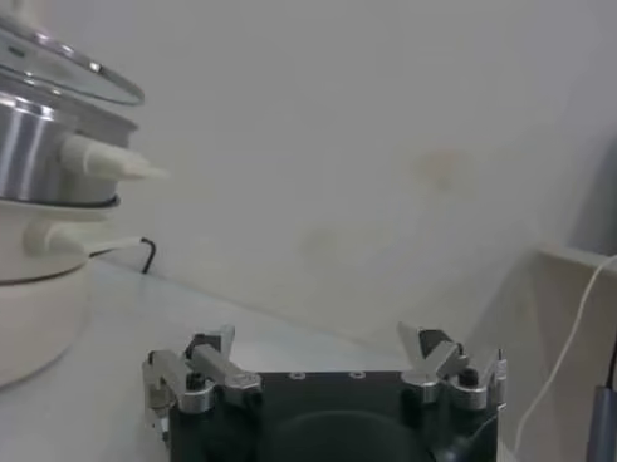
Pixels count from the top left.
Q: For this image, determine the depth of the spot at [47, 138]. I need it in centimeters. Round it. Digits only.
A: 26
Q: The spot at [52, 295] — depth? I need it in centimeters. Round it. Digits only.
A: 31
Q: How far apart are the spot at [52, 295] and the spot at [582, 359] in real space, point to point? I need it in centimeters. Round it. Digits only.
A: 63
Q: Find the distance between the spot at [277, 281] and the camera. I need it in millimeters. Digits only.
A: 697
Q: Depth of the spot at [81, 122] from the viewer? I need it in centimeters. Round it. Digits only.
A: 29
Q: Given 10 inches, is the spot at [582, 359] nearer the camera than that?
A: nope
